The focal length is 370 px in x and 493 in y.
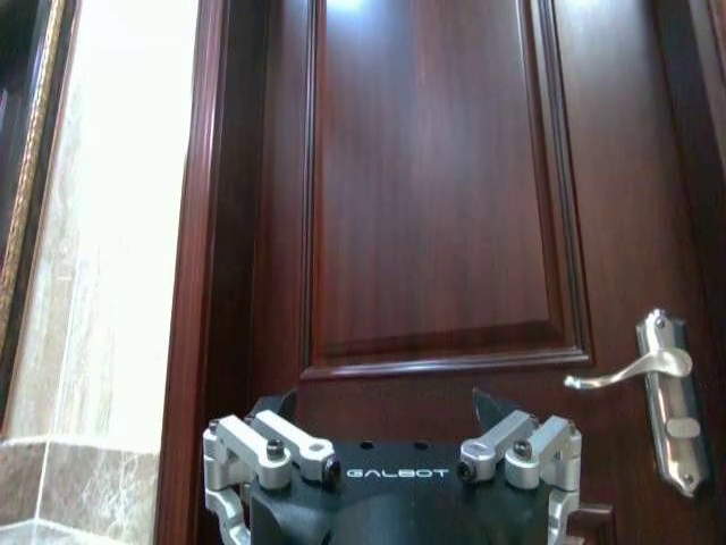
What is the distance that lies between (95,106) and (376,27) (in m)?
0.742

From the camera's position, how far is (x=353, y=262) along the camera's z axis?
0.634 m

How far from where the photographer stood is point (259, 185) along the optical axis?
2.511 ft

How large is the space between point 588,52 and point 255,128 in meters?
0.602

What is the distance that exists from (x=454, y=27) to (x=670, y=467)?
1.792ft

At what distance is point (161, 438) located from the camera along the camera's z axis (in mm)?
607

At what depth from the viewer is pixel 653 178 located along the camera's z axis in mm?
452

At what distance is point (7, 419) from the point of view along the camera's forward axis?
0.719 metres

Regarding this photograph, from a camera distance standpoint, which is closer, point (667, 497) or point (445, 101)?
point (667, 497)

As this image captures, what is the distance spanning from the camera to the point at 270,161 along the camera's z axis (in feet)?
2.513

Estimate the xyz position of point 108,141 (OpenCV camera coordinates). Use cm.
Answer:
(-65.4, -26.0, 92.2)

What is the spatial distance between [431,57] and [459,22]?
0.198 ft

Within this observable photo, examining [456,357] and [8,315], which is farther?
[8,315]

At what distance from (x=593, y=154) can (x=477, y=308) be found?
8.44 inches

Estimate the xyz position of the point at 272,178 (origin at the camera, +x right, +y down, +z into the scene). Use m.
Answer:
(-0.195, -0.154, 0.755)

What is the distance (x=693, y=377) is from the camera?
39.5cm

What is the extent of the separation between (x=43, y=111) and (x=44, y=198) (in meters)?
0.142

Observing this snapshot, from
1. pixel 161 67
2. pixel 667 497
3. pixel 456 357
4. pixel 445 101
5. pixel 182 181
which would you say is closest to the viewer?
pixel 667 497

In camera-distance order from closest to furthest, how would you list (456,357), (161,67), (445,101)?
1. (456,357)
2. (445,101)
3. (161,67)

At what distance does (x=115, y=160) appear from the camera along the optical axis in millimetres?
895

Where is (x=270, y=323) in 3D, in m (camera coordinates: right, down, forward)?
(-0.184, 0.062, 0.696)

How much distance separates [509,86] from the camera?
554 millimetres

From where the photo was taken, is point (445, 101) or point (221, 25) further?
point (221, 25)
